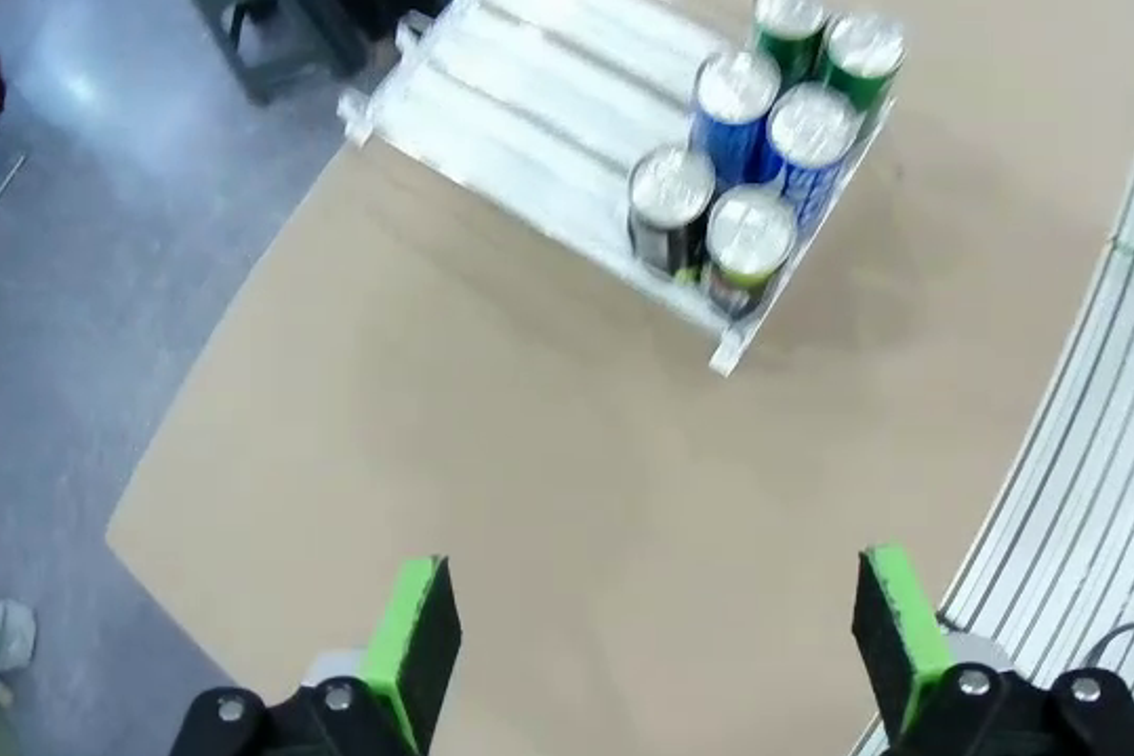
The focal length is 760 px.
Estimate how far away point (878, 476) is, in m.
0.525
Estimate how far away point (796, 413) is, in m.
0.537
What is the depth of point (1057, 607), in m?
0.612
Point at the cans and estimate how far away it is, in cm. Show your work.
Location: (750, 135)
Edges: (692, 108), (763, 126)
Size in the image = √((763 - 692)² + (126 - 108)²) = 73 px
Physical size ≈ 4.4 cm
Depth = focal length × physical size / size in the image = 760 × 4.4 / 73 = 45.8 cm
